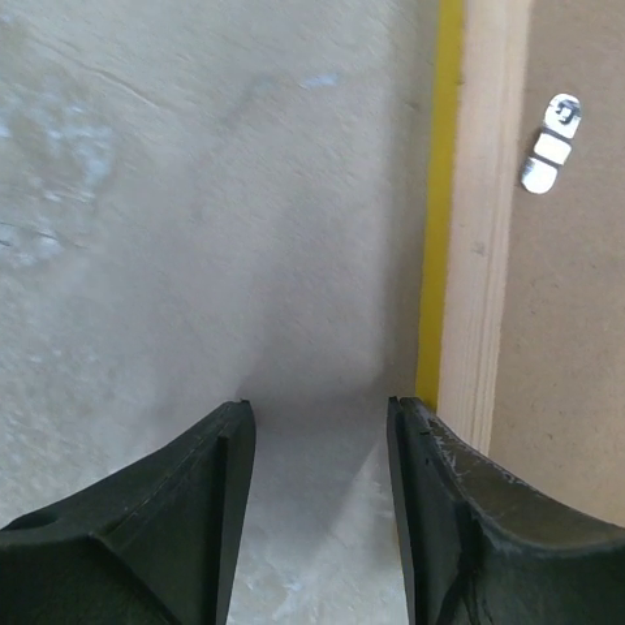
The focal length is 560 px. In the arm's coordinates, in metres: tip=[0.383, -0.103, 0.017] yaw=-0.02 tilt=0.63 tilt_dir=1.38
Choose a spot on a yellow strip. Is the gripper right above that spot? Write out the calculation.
Yellow strip: pixel (443, 192)
Where the gripper would land: (322, 406)
Error right in the image ≈ 0.029 m
Error up in the image ≈ 0.057 m
Image right, in the arm's axes = (cos(yaw), sin(yaw)) = (cos(-0.02), sin(-0.02)) = (1.000, -0.020)
Image up, in the arm's axes = (-sin(yaw), cos(yaw)) = (0.020, 1.000)
Move = error right * image right + error up * image up = 0.029 * (1.000, -0.020) + 0.057 * (0.020, 1.000) = (0.030, 0.056) m
New position = tip + move = (0.383, -0.103) + (0.030, 0.056) = (0.413, -0.047) m
Length of the move = sqrt(0.030^2 + 0.056^2) = 0.064 m
Lined up (within 0.02 m)? 0.064 >= 0.02, so no
